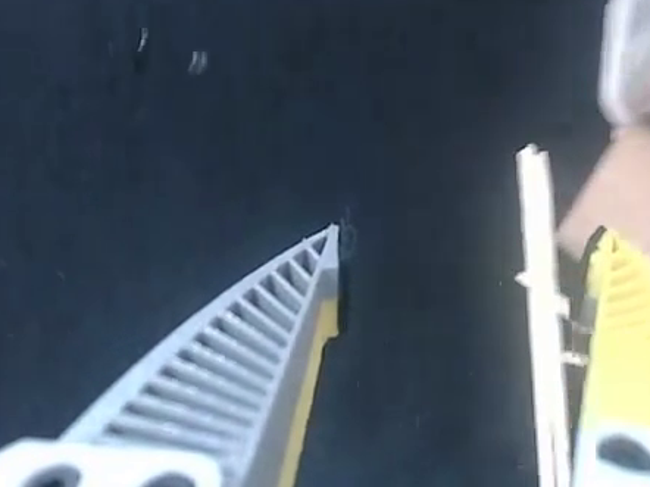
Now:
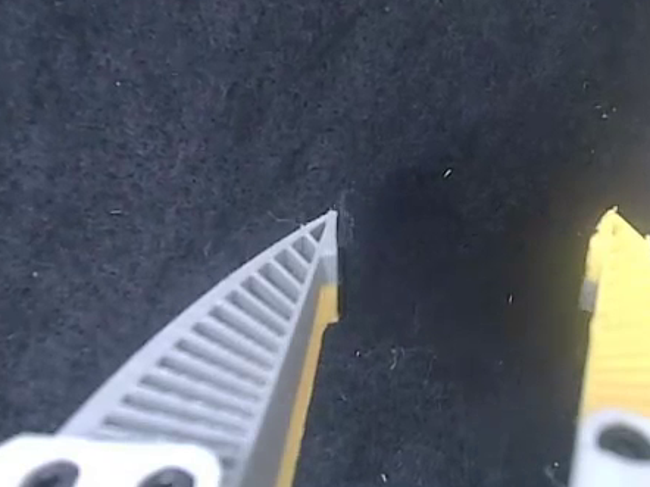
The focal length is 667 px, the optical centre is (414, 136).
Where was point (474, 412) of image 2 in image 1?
[488, 451]
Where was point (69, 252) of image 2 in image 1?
hidden
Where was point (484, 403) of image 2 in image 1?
[492, 444]
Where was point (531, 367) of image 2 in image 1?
[510, 415]
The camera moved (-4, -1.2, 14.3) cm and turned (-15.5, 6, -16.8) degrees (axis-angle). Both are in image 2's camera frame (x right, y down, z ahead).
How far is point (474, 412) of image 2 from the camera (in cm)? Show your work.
In image 1: (488, 451)
Lens distortion: small
With the camera's turn undone = (488, 451) rotated by (15.5, -6, 16.8) degrees = (354, 250)
Shift in y = 250 - 412 = -162 px
Pixels from centre = 250 - 136 = 114 px
Depth = (focal length × move down - pixels from centre × move ahead) / shift = (667 × (-1.2) - 114 × 14.3) / (-162) = (-800.4 - 1630.2) / (-162) = -2430.6 / (-162) = 15.0 cm
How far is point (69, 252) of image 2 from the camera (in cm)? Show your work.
In image 1: hidden, so can't triangulate
Depth by eye ≈ 14.0 cm
